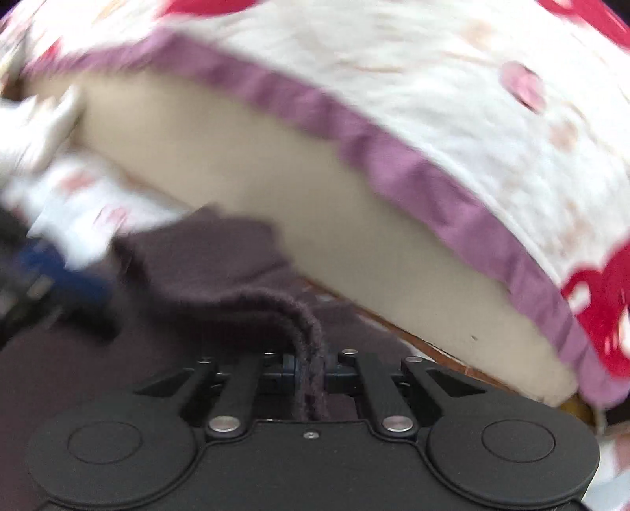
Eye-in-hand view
nearer the camera, the surface at 447,322 or the surface at 321,125: the surface at 321,125
distance from camera to the surface at 484,471: 0.039 m
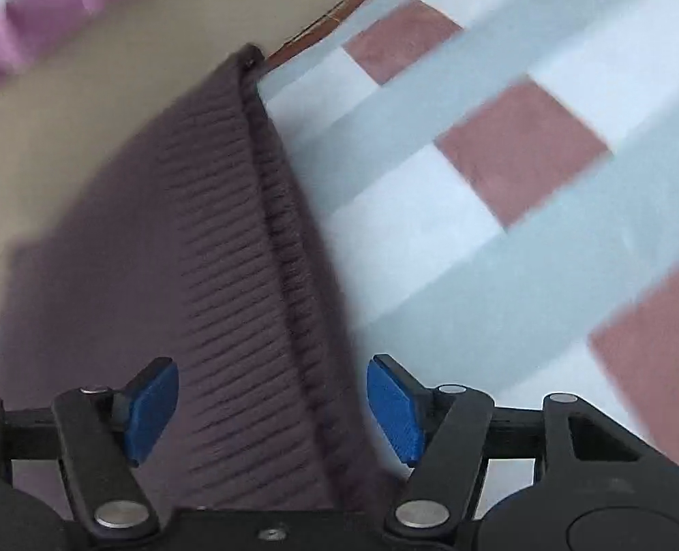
nearer the camera, the surface at 572,35 or the surface at 187,6: the surface at 572,35
distance from camera to the surface at 486,203: 0.233 m
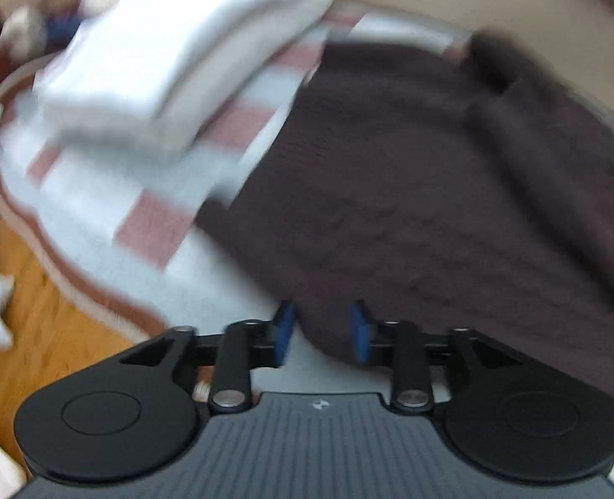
nearer the camera, the surface at 338,119 or the surface at 456,36: the surface at 338,119
distance from camera to the surface at 334,164: 0.226 m
